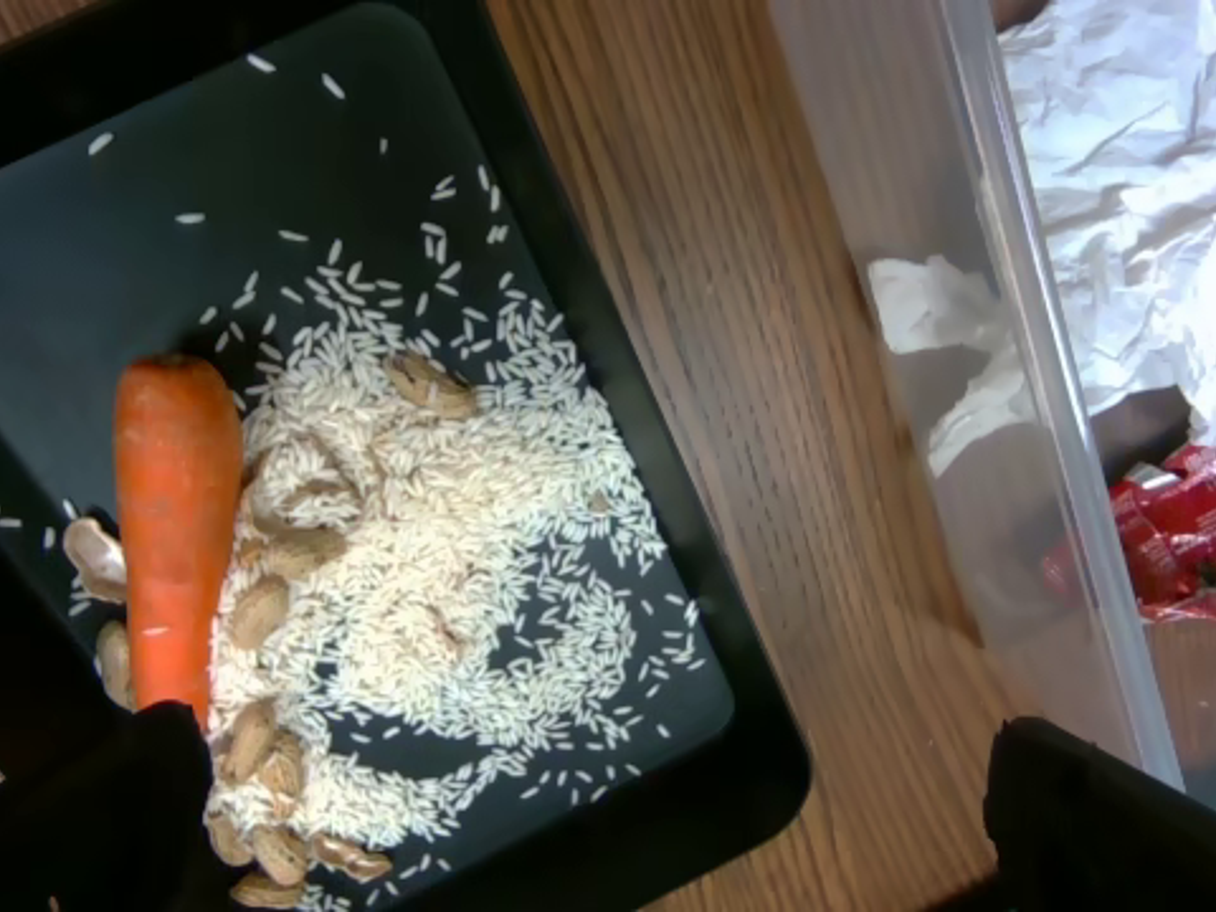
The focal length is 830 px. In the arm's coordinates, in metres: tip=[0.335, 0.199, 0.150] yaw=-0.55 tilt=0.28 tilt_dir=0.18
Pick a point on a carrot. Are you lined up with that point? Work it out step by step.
Carrot: pixel (176, 548)
Going straight down, the gripper lands at: (488, 435)
Gap right in the picture ≈ -0.082 m
Gap up in the picture ≈ -0.020 m
Picture right, in the arm's axes = (cos(yaw), sin(yaw)) = (cos(-0.55), sin(-0.55)) = (0.853, -0.523)
Picture up, in the arm's axes = (-sin(yaw), cos(yaw)) = (0.523, 0.853)
Move = gap right × picture right + gap up × picture up = -0.082 × (0.853, -0.523) + (-0.020) × (0.523, 0.853) = (-0.080, 0.026) m
New position = tip + move = (0.335, 0.199) + (-0.080, 0.026) = (0.255, 0.225) m
Length of the move = √((-0.080)² + 0.026²) = 0.084 m
Lined up (within 0.02 m)? 0.084 ≥ 0.02, so no
